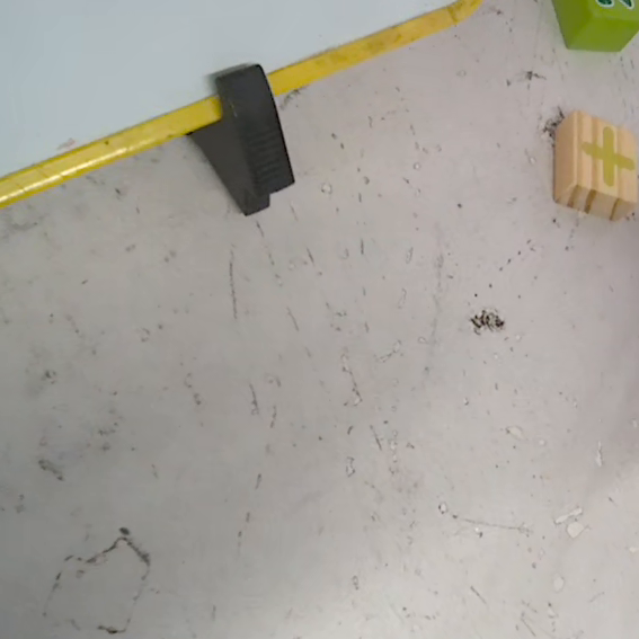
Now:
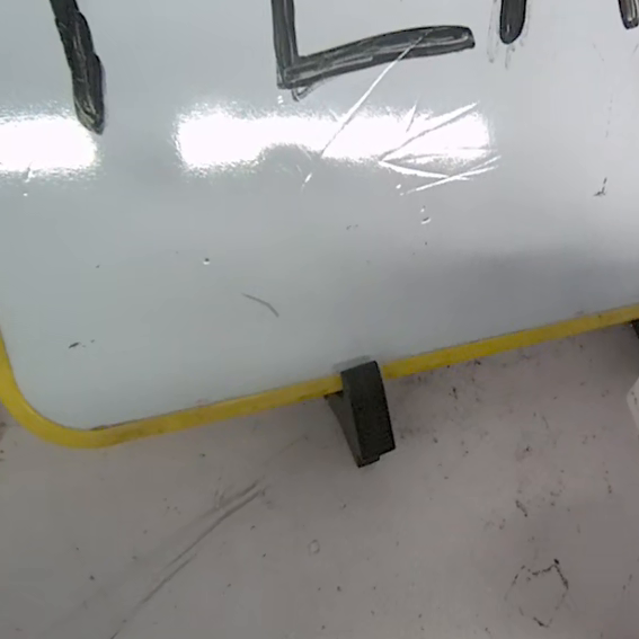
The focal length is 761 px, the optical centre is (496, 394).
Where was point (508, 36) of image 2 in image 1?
out of view
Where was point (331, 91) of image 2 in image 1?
out of view
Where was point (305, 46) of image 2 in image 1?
out of view
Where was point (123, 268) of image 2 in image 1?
out of view
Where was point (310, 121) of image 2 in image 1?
out of view
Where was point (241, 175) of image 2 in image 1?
out of view
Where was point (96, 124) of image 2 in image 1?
out of view
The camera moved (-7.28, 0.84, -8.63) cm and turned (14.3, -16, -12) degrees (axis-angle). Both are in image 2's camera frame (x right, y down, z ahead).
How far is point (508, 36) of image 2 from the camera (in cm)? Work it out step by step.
In image 1: out of view, so can't triangulate
Depth by eye ~ 26.3 cm
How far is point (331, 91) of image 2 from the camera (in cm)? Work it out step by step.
In image 1: out of view, so can't triangulate
Depth by eye ~ 24.5 cm
